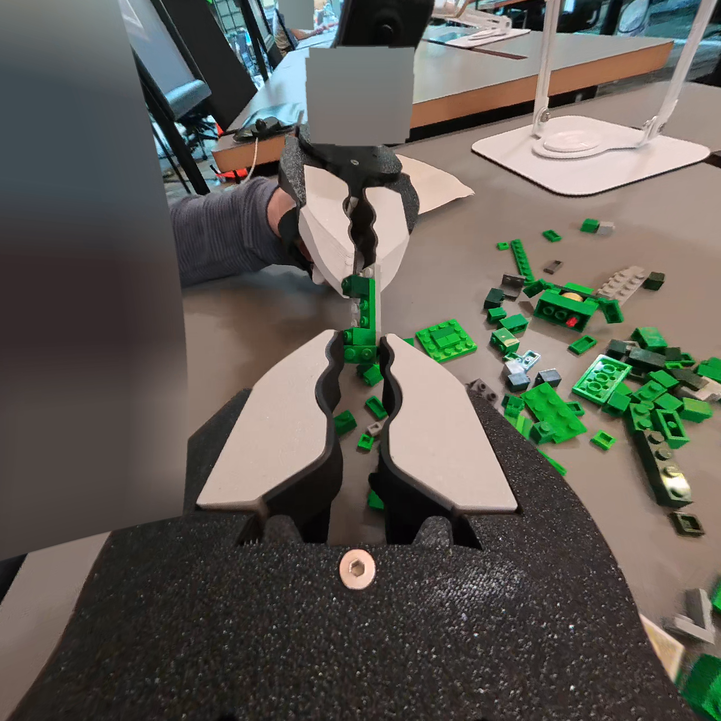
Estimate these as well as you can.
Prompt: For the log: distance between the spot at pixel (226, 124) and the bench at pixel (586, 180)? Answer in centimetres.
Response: 77.6 cm

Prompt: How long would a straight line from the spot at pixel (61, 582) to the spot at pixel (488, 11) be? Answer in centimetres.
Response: 428.4 cm

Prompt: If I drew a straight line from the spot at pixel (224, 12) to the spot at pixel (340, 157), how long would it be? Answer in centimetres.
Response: 572.2 cm

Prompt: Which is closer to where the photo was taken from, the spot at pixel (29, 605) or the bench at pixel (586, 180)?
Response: the spot at pixel (29, 605)

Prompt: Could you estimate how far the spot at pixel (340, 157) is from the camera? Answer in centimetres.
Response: 19.3 cm

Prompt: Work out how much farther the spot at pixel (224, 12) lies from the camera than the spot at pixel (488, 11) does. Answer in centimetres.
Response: 105.9 cm

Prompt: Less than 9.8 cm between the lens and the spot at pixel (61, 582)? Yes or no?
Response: no

